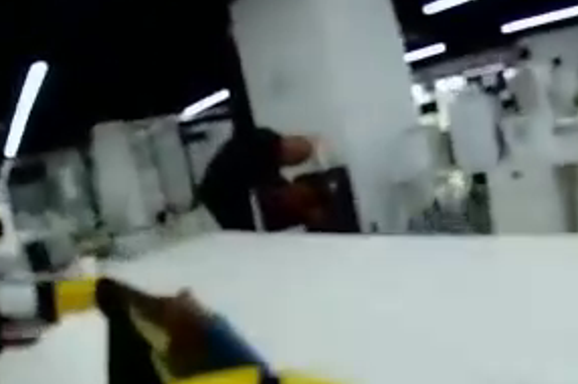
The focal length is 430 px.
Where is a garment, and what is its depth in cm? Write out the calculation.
Pixel: (247, 164)
Endpoints: (213, 159), (264, 189)
Apparent size = √((264 − 213)² + (189 − 159)²) = 59 px
Real size ≈ 39.6 cm
Depth = focal length × real size ÷ apparent size = 430 × 39.6 ÷ 59 = 288.6 cm
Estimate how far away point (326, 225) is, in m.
2.915
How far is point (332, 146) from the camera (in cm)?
306.3
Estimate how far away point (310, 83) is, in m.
3.143
